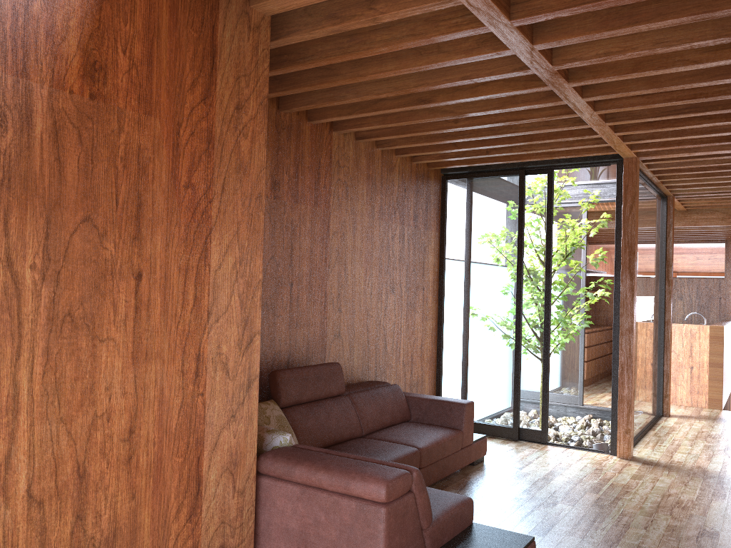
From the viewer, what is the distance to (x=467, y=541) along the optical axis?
8.69ft

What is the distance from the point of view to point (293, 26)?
8.81 ft

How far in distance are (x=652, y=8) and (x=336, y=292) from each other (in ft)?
8.52

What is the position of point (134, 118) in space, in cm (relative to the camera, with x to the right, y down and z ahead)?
(-75, -50, 198)

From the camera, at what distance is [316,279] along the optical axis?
4.17 meters

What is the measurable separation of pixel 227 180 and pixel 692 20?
6.12 feet

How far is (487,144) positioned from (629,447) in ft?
8.24

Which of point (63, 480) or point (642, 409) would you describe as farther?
point (642, 409)

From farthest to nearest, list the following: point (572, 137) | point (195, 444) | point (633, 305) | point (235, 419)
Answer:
1. point (633, 305)
2. point (572, 137)
3. point (235, 419)
4. point (195, 444)

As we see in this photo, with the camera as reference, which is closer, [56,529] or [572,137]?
[56,529]

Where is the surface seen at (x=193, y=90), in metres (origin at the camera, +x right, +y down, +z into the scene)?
(-0.63, -0.64, 2.18)

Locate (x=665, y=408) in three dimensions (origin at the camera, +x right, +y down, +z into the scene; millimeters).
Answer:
(3009, 1359, 6572)

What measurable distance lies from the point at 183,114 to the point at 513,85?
1.88m

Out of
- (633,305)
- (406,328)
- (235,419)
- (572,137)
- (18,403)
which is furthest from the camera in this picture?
(406,328)

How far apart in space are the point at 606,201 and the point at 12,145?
250 inches

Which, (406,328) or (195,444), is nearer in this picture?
(195,444)

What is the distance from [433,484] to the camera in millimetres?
4020

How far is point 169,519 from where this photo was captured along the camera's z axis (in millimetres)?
2120

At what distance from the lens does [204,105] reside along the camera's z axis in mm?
2221

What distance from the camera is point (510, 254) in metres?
5.36

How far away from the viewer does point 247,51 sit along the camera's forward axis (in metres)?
2.40

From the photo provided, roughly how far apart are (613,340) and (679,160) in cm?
147

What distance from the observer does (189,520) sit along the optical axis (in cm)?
219
